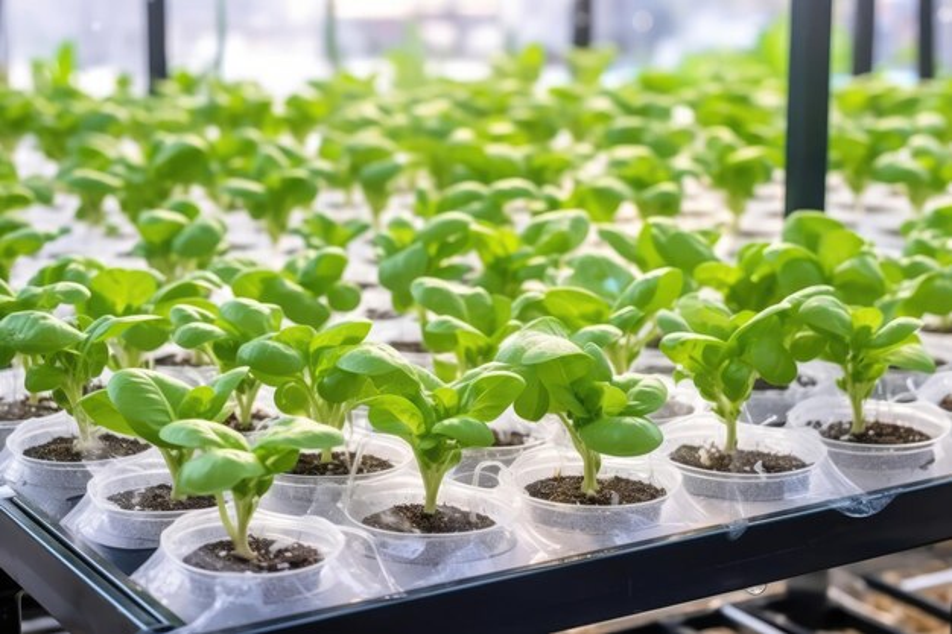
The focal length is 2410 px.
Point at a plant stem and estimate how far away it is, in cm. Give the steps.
Location: (586, 456)
Endpoints: (560, 414), (596, 491)
Size in pixels = sqrt((596 - 560)**2 + (491 - 414)**2) = 85 px
Actual size ~ 3.3 cm
Distance from the camera = focal length * actual size / size in pixels = 2410 * 3.3 / 85 = 93.6 cm
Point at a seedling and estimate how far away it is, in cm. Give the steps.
Location: (428, 408)
Endpoints: (338, 368), (491, 432)
Size in pixels = sqrt((491 - 338)**2 + (432 - 368)**2) = 166 px
Actual size ~ 6.0 cm
Distance from the camera = focal length * actual size / size in pixels = 2410 * 6.0 / 166 = 87.1 cm
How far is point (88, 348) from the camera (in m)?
0.95
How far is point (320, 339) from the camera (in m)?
0.92
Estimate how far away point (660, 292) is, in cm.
103.5
